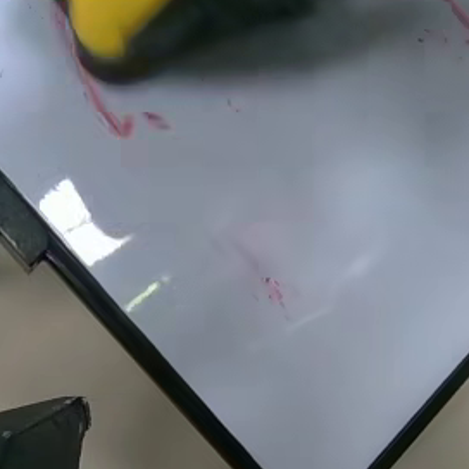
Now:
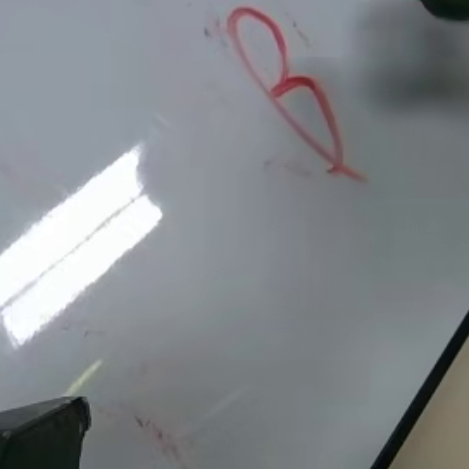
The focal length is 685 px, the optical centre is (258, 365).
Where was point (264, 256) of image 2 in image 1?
[390, 118]
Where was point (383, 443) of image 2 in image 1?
out of view
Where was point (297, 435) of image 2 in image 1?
[401, 304]
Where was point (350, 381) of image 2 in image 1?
[461, 260]
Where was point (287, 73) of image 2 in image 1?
out of view
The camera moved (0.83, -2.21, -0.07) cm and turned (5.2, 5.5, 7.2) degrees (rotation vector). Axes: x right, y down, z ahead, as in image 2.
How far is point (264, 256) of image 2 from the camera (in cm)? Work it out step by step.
Match in image 1: (390, 118)
Lens distortion: small
Corrected for the turn = (390, 118) rotated by (-5.2, -5.5, -7.2) degrees = (293, 179)
Disparity in y = 179 - 256 = -77 px
Pixels from centre = 179 - 365 = -186 px
Depth = (focal length * move down - pixels from centre * move ahead) / disparity = (685 * (-2.21) - (-186) * (-0.07)) / (-77) = (-1513.85 - 13.02) / (-77) = -1526.87 / (-77) = 19.8 cm
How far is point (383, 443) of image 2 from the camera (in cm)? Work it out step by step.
Match in image 1: out of view, so can't triangulate
Depth ≈ 19.6 cm
